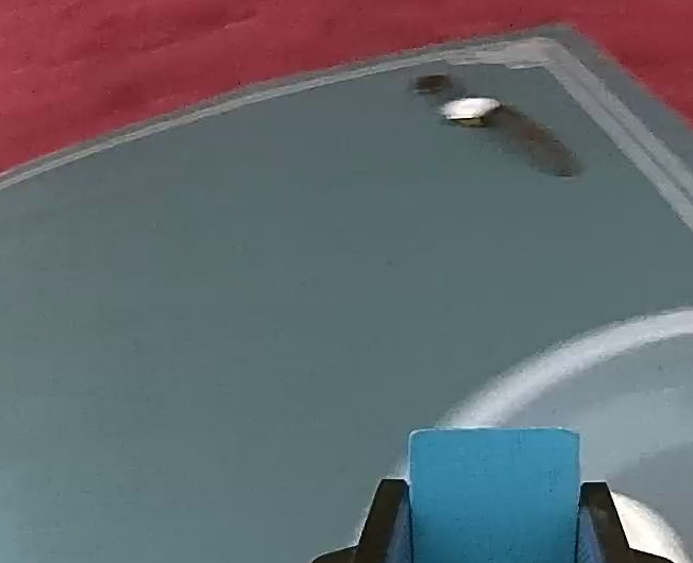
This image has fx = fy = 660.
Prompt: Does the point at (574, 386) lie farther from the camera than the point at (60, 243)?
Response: nope

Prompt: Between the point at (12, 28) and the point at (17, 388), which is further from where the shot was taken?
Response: the point at (12, 28)

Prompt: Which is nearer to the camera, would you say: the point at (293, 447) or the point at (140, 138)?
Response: the point at (293, 447)

